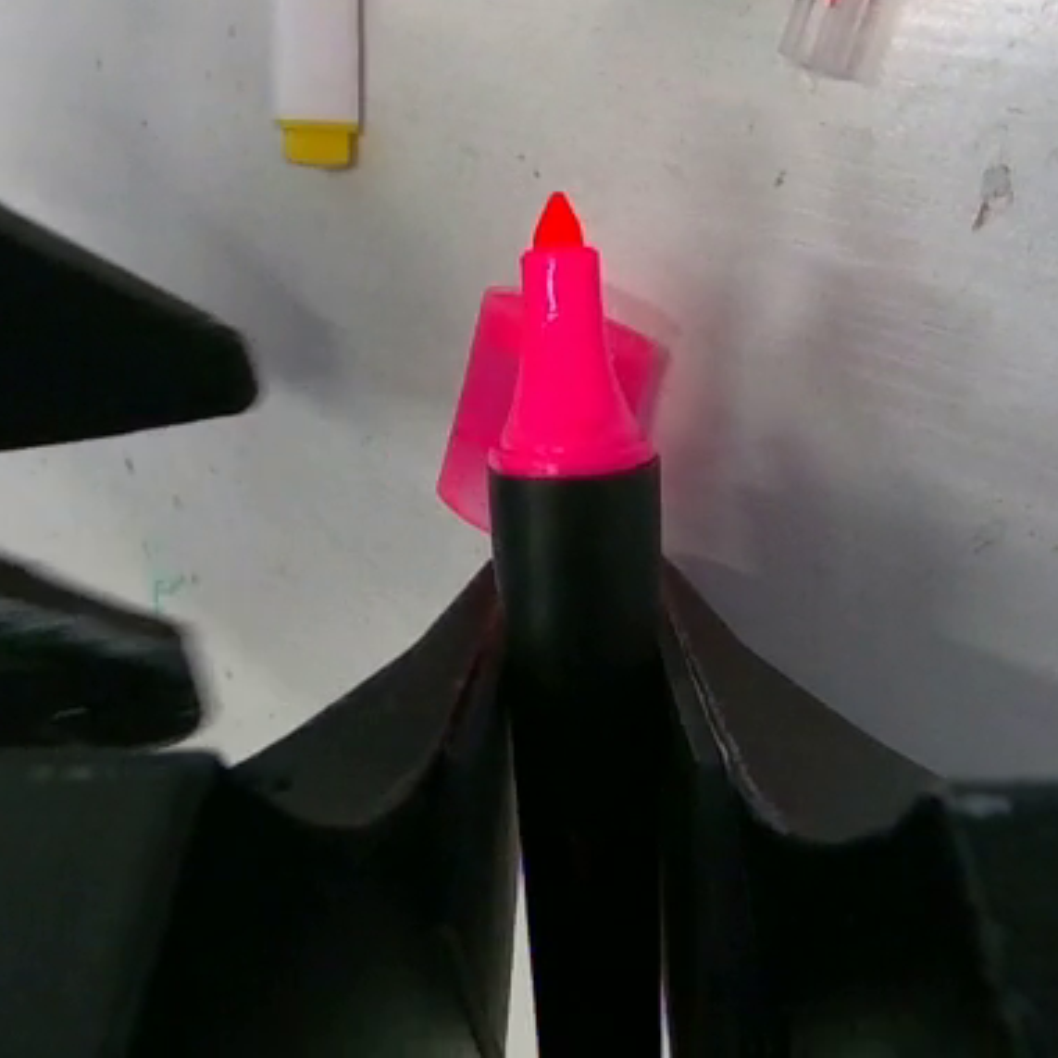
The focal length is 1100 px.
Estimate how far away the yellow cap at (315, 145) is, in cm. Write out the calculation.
Real size ≈ 1.1 cm
Edge pixels: (284, 145), (354, 145)
Size in pixels = 354 − 284 = 70 px
Depth = focal length × real size / size in pixels = 1100 × 1.1 / 70 = 17.3 cm
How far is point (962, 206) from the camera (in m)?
0.120
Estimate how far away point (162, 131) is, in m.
0.208
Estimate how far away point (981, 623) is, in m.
0.125
